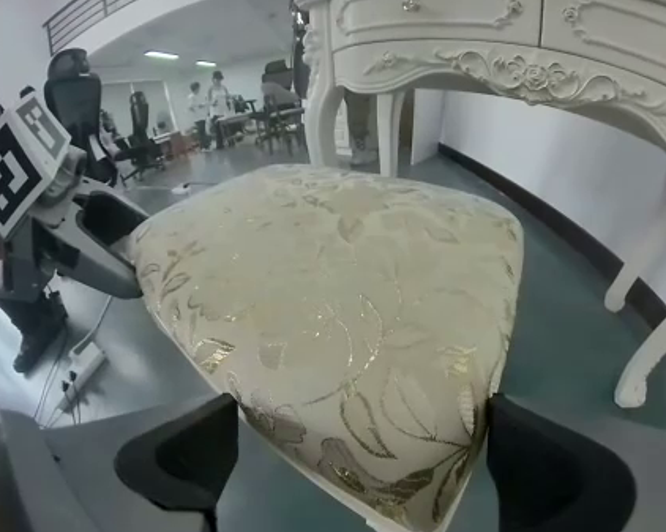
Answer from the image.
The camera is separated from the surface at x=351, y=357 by 3.1 inches.
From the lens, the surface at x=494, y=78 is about 10.7 inches away.
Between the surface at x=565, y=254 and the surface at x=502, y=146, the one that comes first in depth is the surface at x=565, y=254.
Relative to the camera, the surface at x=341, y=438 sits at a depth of 2.4 inches.
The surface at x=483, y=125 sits 52.4 inches from the camera.
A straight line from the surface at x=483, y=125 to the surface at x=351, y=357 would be 75.3 inches long.
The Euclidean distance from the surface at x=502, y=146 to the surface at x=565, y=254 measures 33.1 inches.
